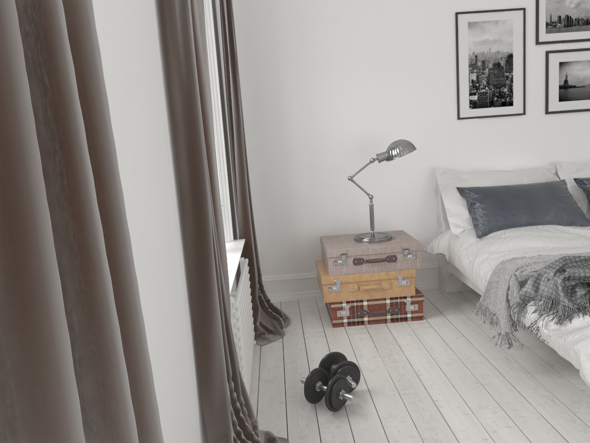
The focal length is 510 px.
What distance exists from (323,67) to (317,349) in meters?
2.13

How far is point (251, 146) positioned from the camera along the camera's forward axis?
4024 mm

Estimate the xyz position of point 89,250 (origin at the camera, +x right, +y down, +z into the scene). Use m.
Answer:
(-0.17, 0.02, 0.42)

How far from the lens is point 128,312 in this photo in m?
0.49

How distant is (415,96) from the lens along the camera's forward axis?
4.02m

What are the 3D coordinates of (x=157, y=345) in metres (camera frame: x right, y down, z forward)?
(-0.34, 0.30, 1.26)

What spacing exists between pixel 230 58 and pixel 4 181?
3.15 m

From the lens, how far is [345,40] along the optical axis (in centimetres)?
393

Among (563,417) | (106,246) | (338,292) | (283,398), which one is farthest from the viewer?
(338,292)

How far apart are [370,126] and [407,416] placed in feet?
7.71

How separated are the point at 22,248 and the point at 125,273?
6.6 inches

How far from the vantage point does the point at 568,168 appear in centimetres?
400

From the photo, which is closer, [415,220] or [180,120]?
[180,120]

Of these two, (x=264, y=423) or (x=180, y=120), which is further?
(x=264, y=423)

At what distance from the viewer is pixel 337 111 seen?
158 inches

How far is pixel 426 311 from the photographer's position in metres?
3.73

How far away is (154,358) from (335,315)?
7.91 feet

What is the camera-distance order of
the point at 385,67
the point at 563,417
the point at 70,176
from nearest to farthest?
the point at 70,176, the point at 563,417, the point at 385,67

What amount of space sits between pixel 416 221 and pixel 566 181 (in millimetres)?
1170

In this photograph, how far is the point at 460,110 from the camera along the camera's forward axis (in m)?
4.04

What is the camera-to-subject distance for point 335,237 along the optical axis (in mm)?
3847

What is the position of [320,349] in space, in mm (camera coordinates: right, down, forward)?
(161, 799, 3201)
